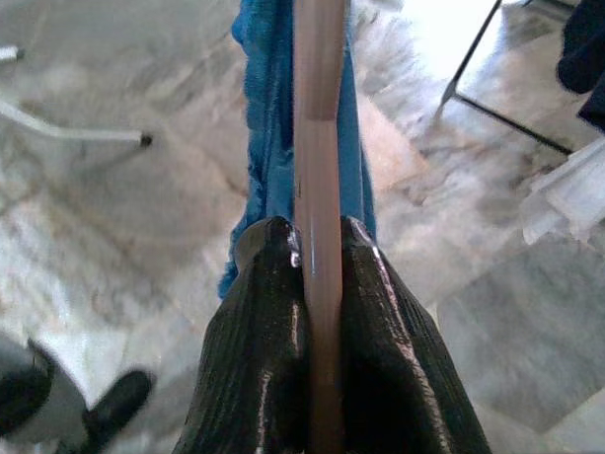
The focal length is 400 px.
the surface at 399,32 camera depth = 137.5 cm
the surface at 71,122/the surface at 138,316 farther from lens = the surface at 71,122
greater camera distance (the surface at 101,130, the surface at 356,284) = the surface at 101,130
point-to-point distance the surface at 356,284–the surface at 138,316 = 84.4 cm
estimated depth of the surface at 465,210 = 99.8 cm
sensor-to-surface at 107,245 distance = 89.3 cm
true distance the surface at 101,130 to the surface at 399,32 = 102.1 cm
